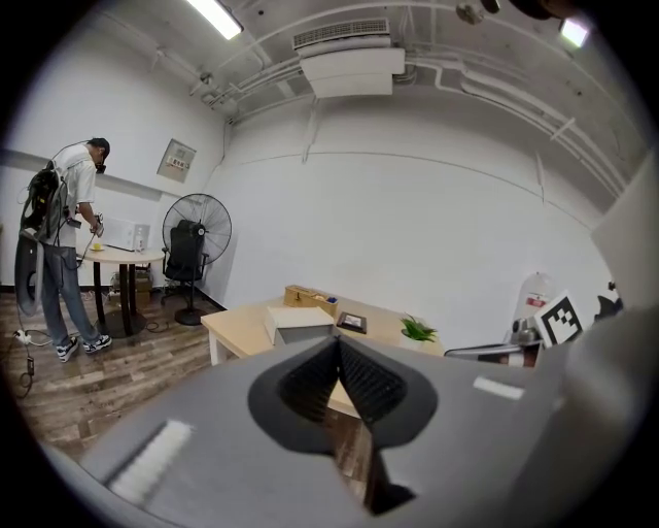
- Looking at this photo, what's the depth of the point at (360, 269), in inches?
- 50.7 in
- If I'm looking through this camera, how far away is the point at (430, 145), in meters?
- 1.103 m
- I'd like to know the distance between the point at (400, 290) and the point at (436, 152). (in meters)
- 1.315 m
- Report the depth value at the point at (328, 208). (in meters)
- 1.402 m
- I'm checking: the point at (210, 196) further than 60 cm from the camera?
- Yes
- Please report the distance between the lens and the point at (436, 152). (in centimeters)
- 108.9 cm
